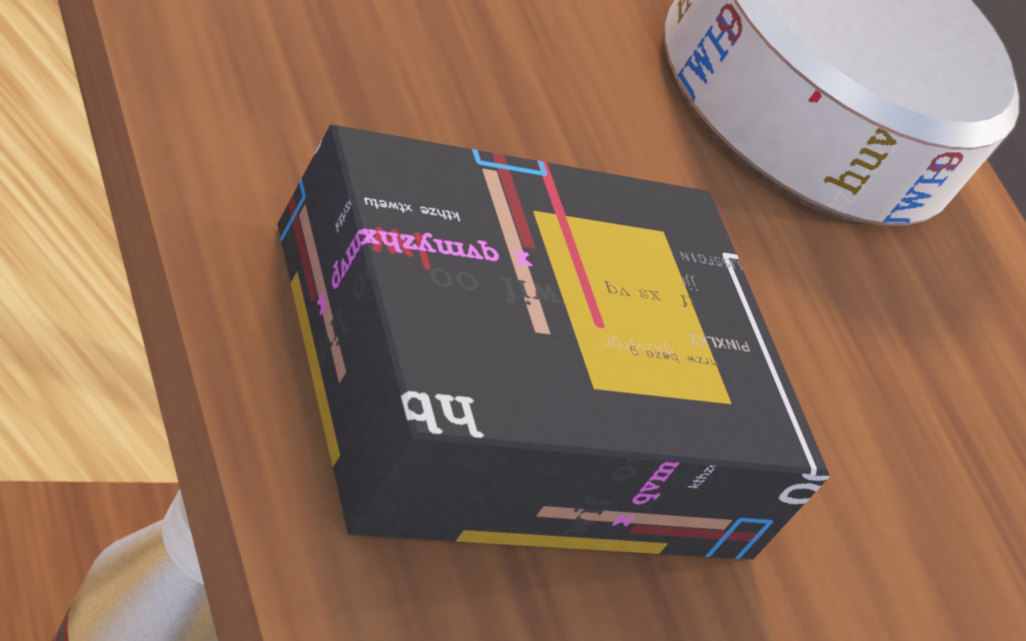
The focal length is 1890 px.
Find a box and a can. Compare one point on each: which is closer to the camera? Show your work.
Box: pixel (538, 355), depth ≈ 32.6 cm
Can: pixel (848, 97), depth ≈ 42.6 cm
Compare the depths: 32.6 < 42.6
Answer: box
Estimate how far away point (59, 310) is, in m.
0.716
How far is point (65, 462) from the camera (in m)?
0.670
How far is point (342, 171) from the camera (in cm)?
33.6
